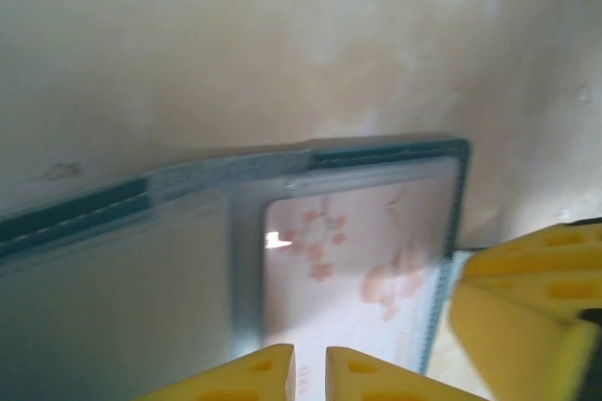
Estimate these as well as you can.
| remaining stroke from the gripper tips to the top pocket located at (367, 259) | 4 cm |
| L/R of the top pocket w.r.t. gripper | Right |
